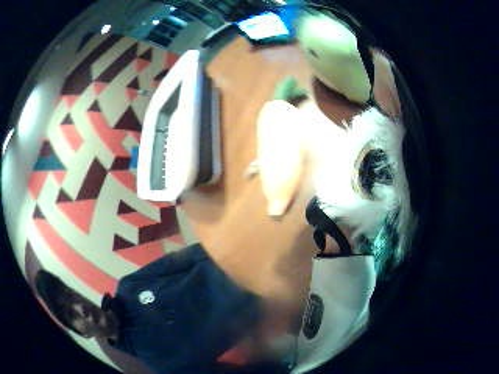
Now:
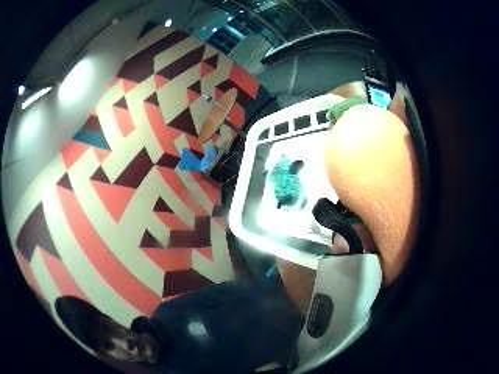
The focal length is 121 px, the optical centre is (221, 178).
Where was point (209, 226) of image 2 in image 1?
[176, 215]
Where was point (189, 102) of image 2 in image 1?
[130, 100]
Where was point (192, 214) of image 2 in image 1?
[156, 208]
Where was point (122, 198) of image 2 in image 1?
[87, 211]
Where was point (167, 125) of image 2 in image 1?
[113, 128]
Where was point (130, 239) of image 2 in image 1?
[103, 246]
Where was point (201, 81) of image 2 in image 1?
[139, 77]
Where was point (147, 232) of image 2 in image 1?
[117, 236]
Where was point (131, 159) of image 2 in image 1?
[86, 172]
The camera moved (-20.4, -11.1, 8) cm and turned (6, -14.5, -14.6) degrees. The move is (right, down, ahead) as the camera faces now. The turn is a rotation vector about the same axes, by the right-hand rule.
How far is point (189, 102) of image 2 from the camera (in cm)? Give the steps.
Match in image 1: (130, 100)
Lens distortion: too large to triangulate
Estimated depth ≈ 204.9 cm
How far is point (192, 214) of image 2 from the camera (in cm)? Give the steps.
Match in image 1: (156, 208)
Lens distortion: too large to triangulate
Estimated depth ≈ 170.6 cm
